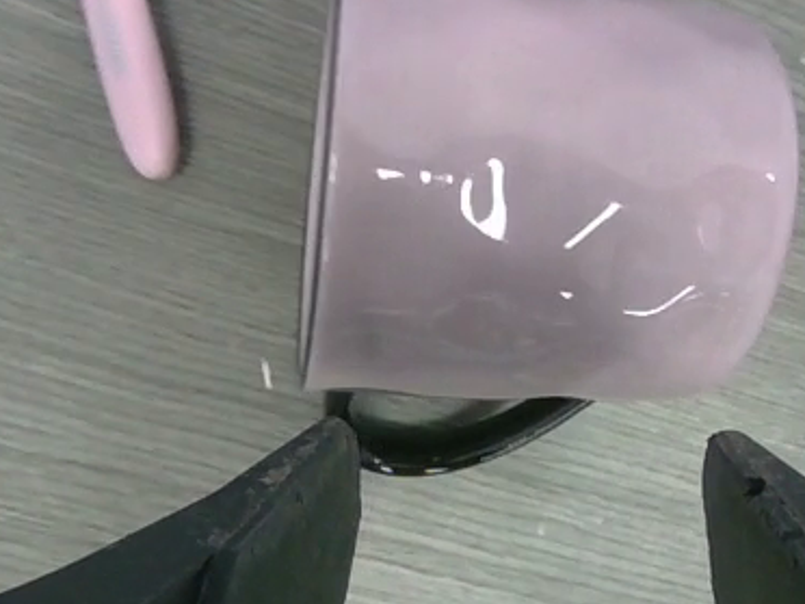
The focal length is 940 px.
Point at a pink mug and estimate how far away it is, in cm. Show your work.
Pixel: (552, 185)
Opposite edges: (314, 154), (787, 250)
Apparent span = √((787 - 314)² + (250 - 154)²) = 483 px
Actual span ≈ 8.4 cm
Depth = focal length · actual span / apparent span = 940 · 8.4 / 483 = 16.3 cm
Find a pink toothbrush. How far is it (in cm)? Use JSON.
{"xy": [120, 22], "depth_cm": 20.7}
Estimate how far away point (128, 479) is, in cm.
22.6
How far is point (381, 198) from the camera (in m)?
0.14
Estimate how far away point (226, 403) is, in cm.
23.0
